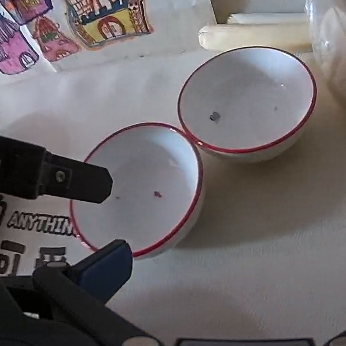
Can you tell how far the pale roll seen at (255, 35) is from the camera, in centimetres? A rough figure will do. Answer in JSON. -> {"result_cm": 26}
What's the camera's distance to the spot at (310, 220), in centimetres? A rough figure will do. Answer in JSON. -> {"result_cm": 19}
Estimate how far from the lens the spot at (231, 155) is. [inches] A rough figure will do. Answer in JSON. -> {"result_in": 8}
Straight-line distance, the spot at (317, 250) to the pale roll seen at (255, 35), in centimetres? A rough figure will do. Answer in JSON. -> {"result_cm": 17}
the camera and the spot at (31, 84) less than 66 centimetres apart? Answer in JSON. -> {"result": true}
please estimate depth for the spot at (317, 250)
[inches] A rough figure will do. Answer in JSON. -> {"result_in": 7}
